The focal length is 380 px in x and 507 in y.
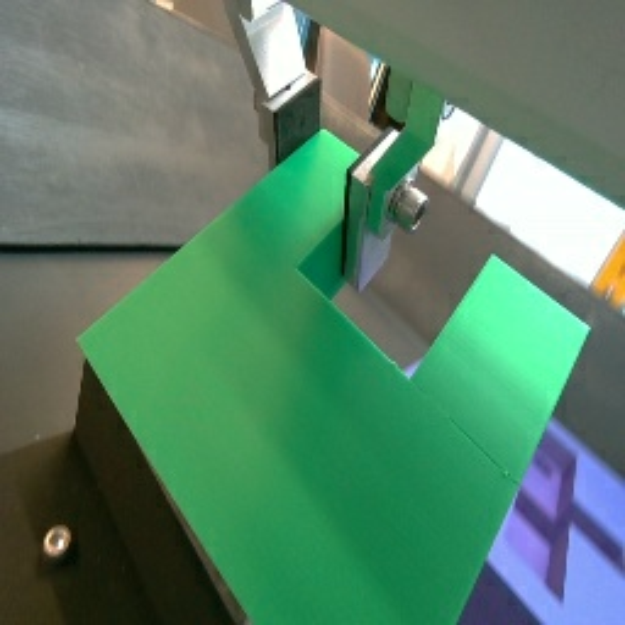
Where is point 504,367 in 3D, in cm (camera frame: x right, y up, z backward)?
(5.2, -1.1, -9.9)

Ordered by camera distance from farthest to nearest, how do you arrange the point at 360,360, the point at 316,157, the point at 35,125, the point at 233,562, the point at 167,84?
1. the point at 167,84
2. the point at 35,125
3. the point at 316,157
4. the point at 360,360
5. the point at 233,562

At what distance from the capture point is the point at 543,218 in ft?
1.695

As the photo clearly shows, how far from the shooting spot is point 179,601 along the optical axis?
5.84 inches

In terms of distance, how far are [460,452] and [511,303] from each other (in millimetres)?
41

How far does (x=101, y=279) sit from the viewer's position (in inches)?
12.06

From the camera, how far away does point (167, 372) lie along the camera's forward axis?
9.8cm

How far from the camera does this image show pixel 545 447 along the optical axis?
0.357 m

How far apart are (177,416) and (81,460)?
5.22 inches

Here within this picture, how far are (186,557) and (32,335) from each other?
169 mm

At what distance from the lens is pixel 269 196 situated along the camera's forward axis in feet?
0.419

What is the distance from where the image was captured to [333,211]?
12.6 cm

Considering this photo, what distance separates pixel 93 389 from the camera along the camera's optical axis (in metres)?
0.180

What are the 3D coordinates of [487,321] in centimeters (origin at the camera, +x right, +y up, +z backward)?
(5.1, -0.2, -10.6)

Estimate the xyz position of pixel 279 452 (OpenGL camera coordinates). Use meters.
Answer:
(-0.006, -0.025, -0.089)

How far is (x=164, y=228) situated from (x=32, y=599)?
274mm

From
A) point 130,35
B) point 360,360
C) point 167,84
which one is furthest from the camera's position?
point 167,84

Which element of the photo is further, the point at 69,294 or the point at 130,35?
the point at 130,35

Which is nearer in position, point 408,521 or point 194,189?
point 408,521

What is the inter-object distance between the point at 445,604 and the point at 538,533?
255mm

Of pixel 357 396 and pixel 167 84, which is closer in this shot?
pixel 357 396

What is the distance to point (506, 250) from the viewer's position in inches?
18.42
